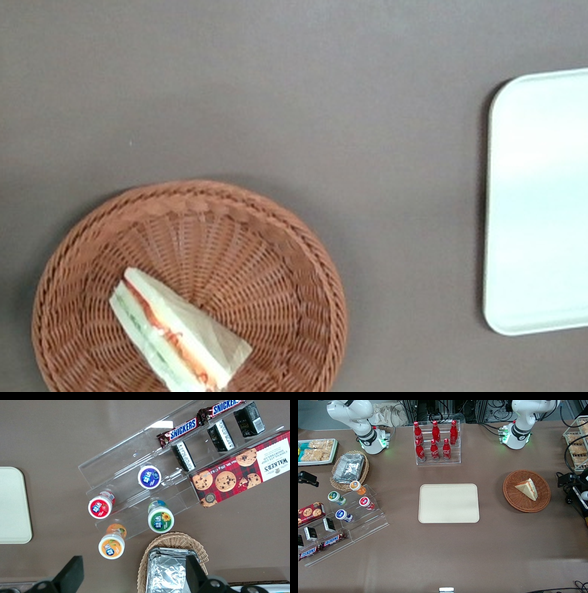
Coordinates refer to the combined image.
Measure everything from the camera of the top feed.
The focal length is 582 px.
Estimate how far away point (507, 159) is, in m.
0.555
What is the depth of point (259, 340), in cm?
59.1
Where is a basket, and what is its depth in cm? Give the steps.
Position in the image: (81, 373)
Opposite edges: (31, 322), (346, 322)
Size in pixels = 346 − 31 = 315 px
True size ≈ 29.0 cm
Distance = focal length × true size / size in pixels = 582 × 29.0 / 315 = 53.6 cm
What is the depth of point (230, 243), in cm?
55.5
